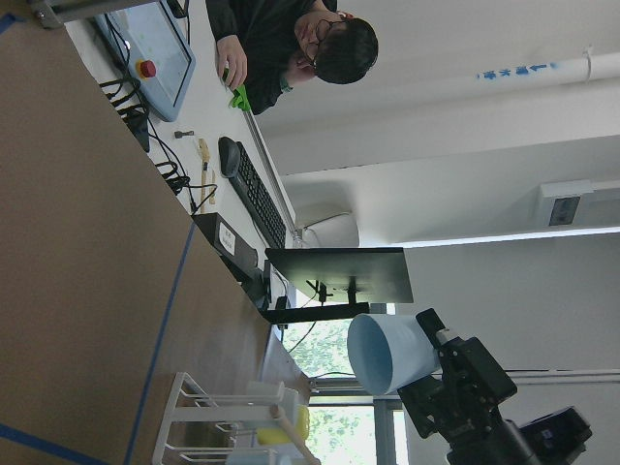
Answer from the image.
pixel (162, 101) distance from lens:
34.1 inches.
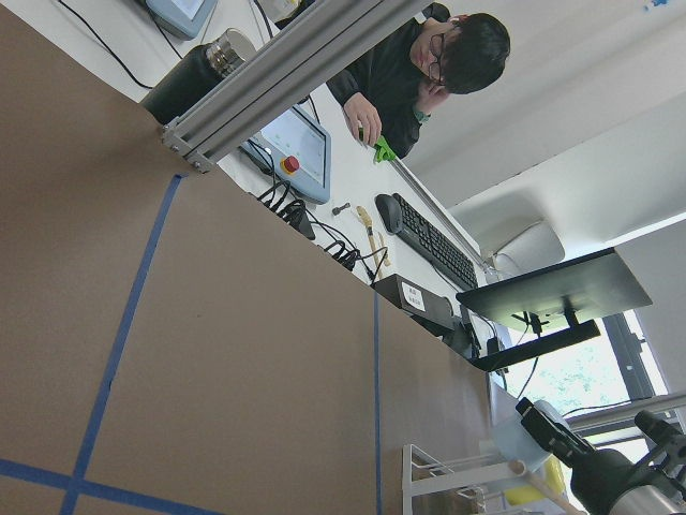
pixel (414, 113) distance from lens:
61.3 inches.
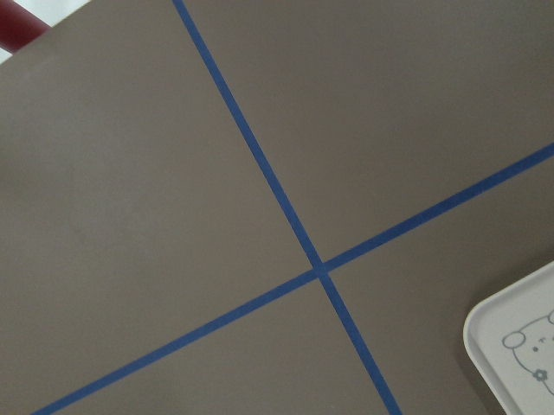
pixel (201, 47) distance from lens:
16.6 inches.
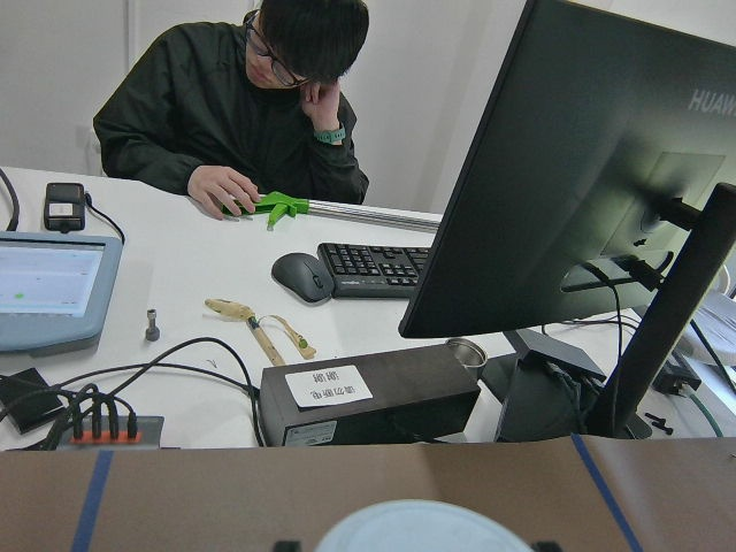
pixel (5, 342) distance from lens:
21.5 inches.
